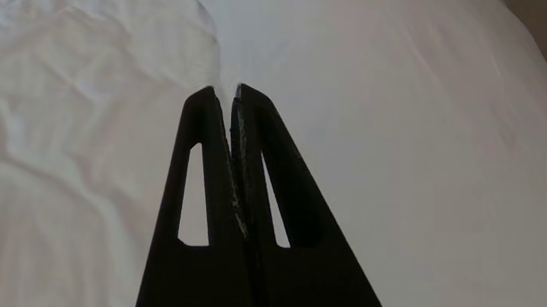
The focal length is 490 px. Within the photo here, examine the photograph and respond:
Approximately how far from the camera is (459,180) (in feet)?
1.411

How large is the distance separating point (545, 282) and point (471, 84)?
0.181 m

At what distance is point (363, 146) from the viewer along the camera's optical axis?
456 millimetres

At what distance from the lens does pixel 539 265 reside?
39.9 cm

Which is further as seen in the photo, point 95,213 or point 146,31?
point 146,31

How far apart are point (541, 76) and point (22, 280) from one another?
552 mm

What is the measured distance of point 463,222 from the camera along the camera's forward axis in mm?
414

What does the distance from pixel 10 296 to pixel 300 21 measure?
1.350 ft

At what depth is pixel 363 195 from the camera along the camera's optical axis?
1.446 feet

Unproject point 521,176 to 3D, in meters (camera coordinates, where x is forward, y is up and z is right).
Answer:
(0.434, -0.018, 0.199)

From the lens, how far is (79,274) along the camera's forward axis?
18.62 inches

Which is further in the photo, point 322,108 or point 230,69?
point 230,69

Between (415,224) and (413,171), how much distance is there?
4.6cm

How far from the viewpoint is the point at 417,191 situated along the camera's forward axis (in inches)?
16.94

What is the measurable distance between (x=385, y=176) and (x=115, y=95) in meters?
0.346

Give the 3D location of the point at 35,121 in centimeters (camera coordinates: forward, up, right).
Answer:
(54.3, 3.8, -28.3)

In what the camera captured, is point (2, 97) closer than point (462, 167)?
No

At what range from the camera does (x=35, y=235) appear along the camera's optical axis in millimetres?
478

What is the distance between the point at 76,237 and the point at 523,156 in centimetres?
42.2

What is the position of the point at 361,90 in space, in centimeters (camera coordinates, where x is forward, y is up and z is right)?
(48.0, 6.0, 8.1)

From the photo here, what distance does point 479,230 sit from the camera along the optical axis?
411 mm
